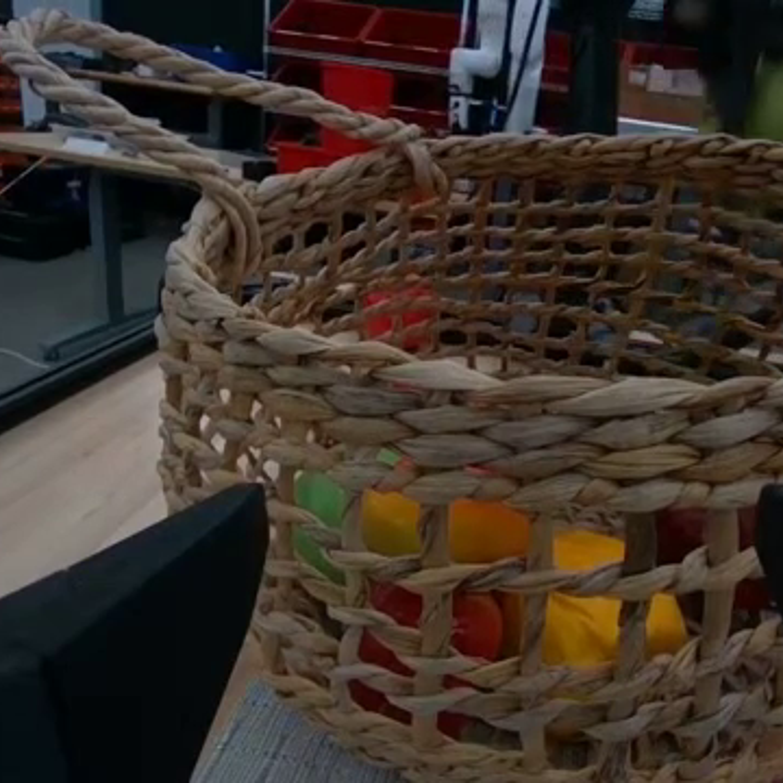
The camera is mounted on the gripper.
How far would my fingertips travel in a straight line to get to the basket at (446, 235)? No need to be exact. Answer: About 28 centimeters
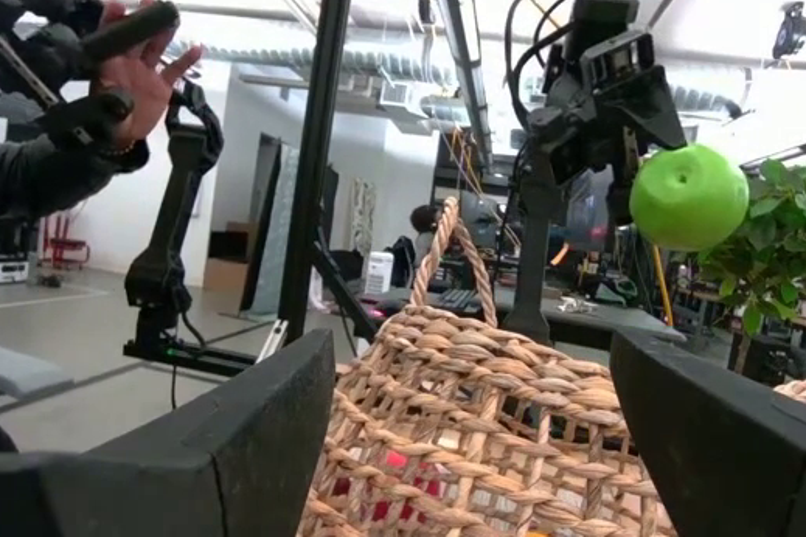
How far would my fingertips travel in a straight line to get to the basket at (475, 449)? No need to be exact. Answer: About 12 centimeters
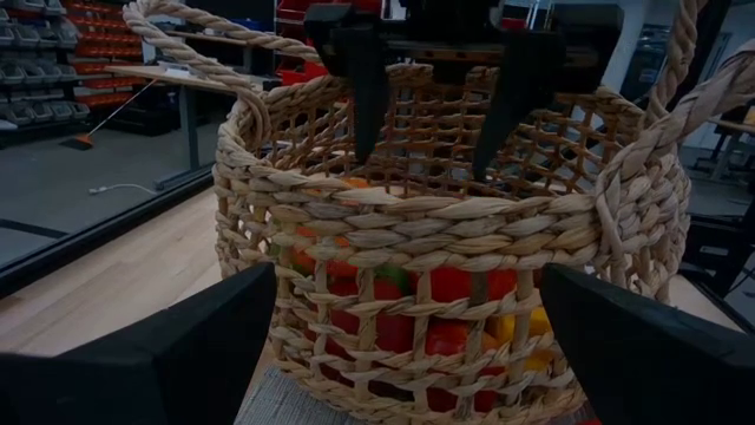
How far would my fingertips travel in a straight line to get to the fruit at (450, 279)? No need to be exact. Answer: About 6 centimeters
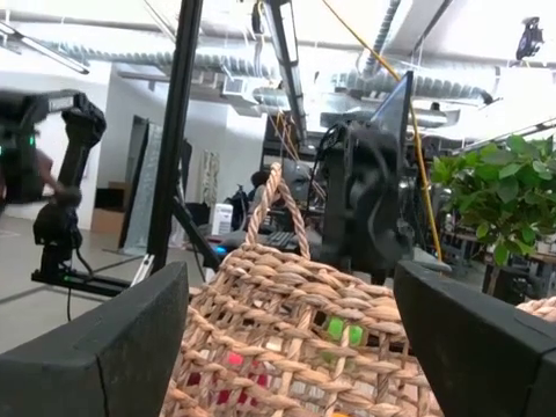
How far would my fingertips travel in a straight line to get to the basket at (295, 342)? No need to be exact. Answer: About 12 centimeters
